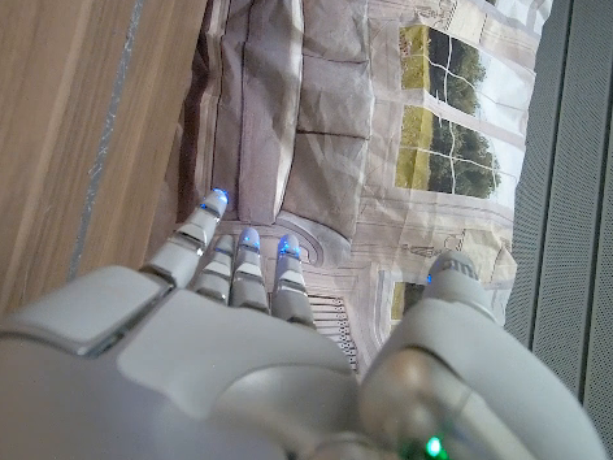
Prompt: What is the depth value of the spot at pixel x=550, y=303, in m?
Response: 1.290

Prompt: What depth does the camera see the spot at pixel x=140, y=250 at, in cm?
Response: 47.4

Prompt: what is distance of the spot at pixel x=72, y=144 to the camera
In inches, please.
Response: 8.9

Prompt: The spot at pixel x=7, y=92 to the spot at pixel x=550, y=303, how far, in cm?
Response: 168.0

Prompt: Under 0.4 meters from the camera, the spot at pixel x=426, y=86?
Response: No

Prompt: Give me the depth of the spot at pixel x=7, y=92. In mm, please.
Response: 156

